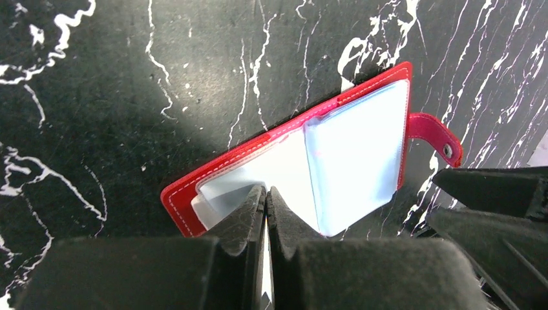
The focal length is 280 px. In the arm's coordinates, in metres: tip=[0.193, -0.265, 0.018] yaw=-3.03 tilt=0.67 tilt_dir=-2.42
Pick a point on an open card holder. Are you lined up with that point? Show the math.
Open card holder: at (349, 155)
Spot straight below the gripper: (259, 185)
Gap right in the picture ≈ 0.054 m
Gap up in the picture ≈ 0.009 m
Picture right, in the arm's axes = (cos(yaw), sin(yaw)) = (cos(-3.03), sin(-3.03)) = (-0.994, -0.111)
Picture up, in the arm's axes = (-sin(yaw), cos(yaw)) = (0.111, -0.994)
Move = gap right × picture right + gap up × picture up = 0.054 × (-0.994, -0.111) + 0.009 × (0.111, -0.994) = (-0.053, -0.015) m
New position = tip + move = (0.193, -0.265) + (-0.053, -0.015) = (0.140, -0.280) m
Distance to move = √((-0.053)² + (-0.015)²) = 0.055 m
Lined up (within 0.02 m)? 0.055 ≥ 0.02, so no
